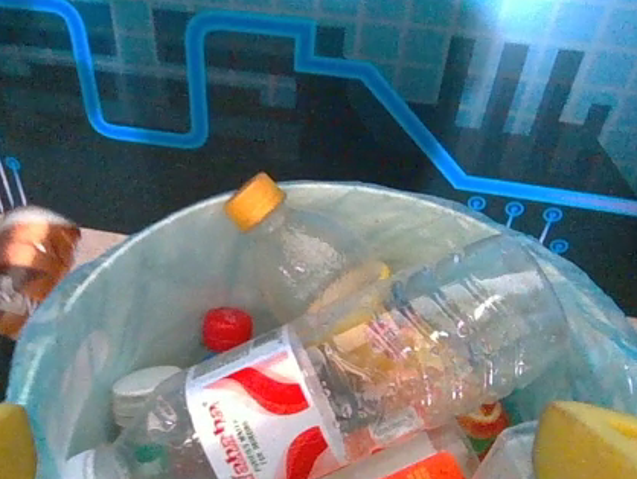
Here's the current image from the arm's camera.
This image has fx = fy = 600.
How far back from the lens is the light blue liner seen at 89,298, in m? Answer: The light blue liner seen at 89,298 has a depth from the camera of 0.28 metres.
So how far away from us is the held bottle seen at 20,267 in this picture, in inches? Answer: The held bottle seen at 20,267 lies at roughly 15 inches from the camera.
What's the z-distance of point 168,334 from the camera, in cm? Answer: From the lens, point 168,334 is about 35 centimetres away.
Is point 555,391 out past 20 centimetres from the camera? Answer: yes
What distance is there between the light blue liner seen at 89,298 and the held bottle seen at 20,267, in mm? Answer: The estimated distance from the held bottle seen at 20,267 to the light blue liner seen at 89,298 is 137 millimetres.
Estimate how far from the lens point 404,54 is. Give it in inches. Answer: Along the camera's viewing axis, point 404,54 is 20 inches out.
